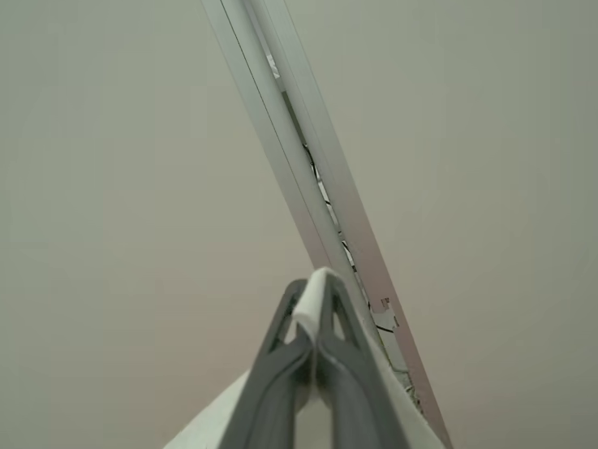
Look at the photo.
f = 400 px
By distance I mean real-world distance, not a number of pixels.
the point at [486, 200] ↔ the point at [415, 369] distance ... 8 in
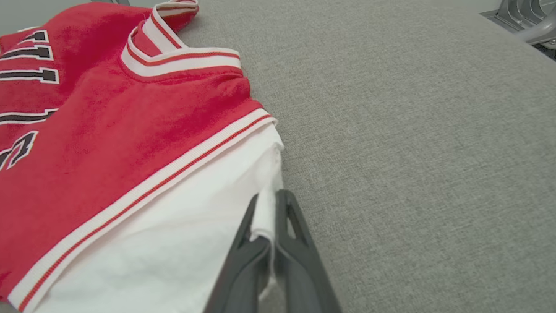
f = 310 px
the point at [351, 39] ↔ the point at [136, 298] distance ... 10 in
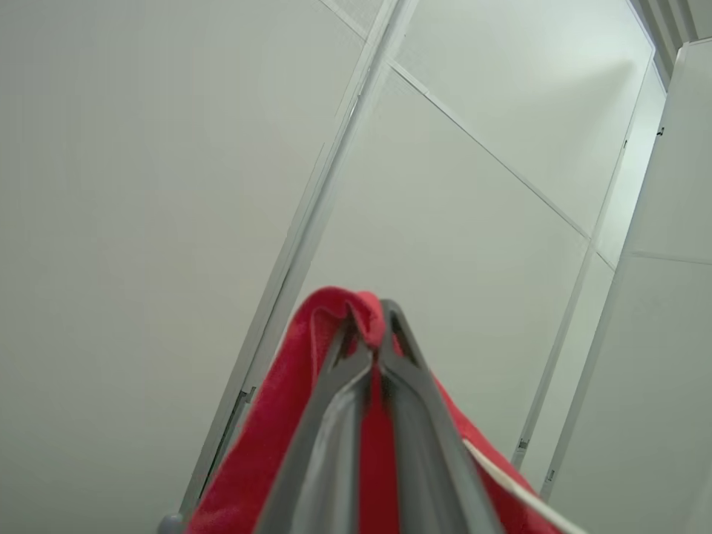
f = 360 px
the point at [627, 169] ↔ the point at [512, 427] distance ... 38 in
